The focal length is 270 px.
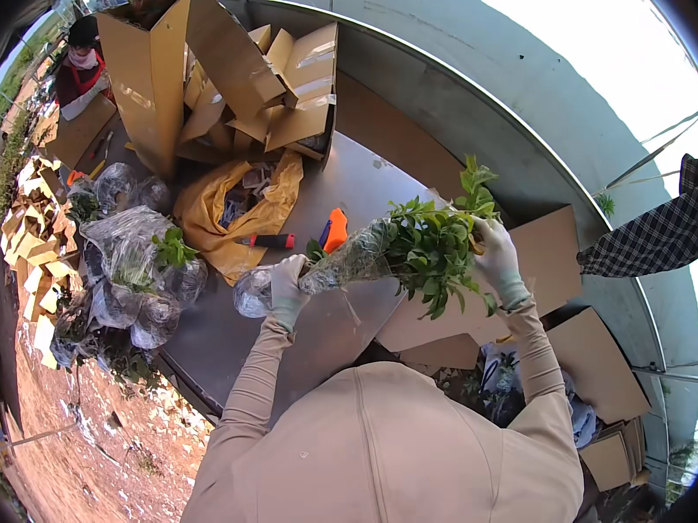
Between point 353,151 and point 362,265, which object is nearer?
point 362,265

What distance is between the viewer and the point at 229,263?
70.7 cm

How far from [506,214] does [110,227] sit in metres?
1.258

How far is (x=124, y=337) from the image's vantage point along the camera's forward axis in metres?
0.575

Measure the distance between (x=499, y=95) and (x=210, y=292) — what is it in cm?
198.1

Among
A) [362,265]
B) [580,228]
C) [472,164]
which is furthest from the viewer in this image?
[580,228]

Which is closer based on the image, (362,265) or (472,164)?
(362,265)

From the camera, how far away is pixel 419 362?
1439mm

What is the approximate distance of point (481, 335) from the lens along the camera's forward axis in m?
1.399

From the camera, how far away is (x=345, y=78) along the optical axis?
3.322 ft

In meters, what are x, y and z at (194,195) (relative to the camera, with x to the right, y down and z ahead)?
(-0.497, -0.216, 0.744)

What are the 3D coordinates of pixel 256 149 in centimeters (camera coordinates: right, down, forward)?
(-28.7, -35.4, 75.9)

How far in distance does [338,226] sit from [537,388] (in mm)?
588

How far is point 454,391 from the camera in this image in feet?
4.758

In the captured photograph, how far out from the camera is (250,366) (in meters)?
0.435

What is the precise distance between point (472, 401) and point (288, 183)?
5.426ft

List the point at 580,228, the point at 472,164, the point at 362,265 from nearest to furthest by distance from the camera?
the point at 362,265 < the point at 472,164 < the point at 580,228

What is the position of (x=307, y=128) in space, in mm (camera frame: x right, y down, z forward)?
(-100, -329, 600)

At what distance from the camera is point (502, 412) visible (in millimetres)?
1326

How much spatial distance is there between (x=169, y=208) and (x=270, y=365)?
2.197ft

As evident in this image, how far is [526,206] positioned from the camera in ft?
2.932

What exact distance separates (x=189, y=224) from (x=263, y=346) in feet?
1.422
